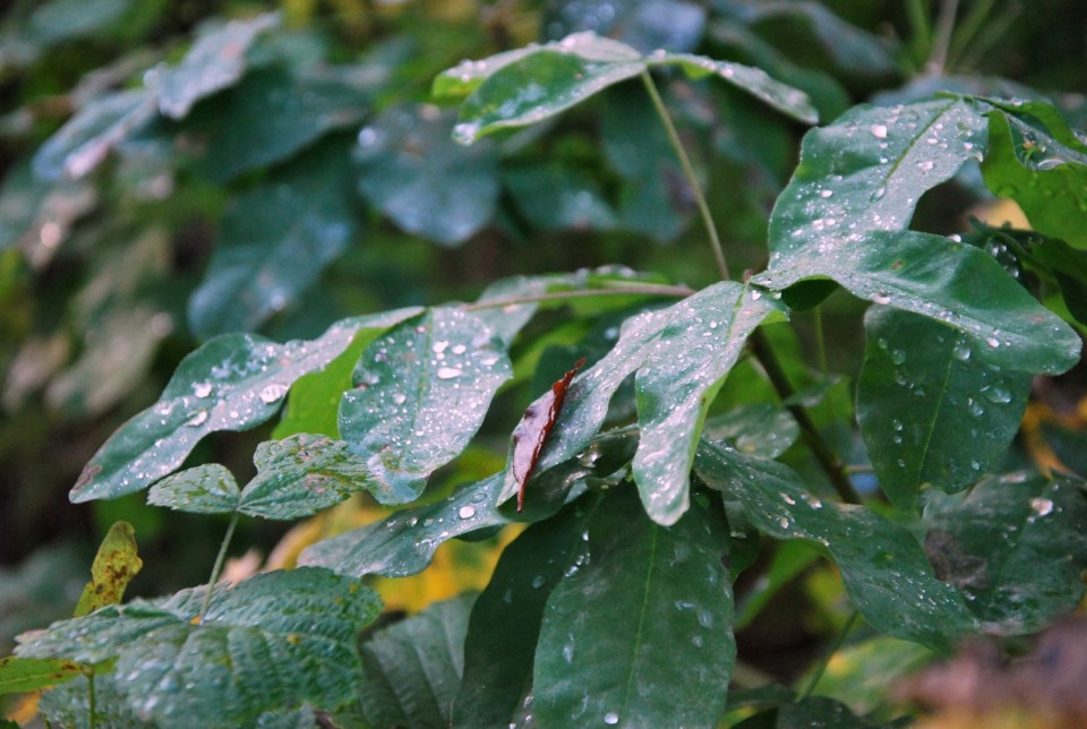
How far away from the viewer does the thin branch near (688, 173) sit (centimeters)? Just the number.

32.8

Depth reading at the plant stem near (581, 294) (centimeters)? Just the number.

31.5

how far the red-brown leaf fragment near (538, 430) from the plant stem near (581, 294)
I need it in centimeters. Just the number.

7.0

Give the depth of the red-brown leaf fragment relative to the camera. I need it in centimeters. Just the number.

25.1

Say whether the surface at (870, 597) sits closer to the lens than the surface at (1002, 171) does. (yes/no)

Yes

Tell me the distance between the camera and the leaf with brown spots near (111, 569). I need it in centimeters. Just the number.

26.1

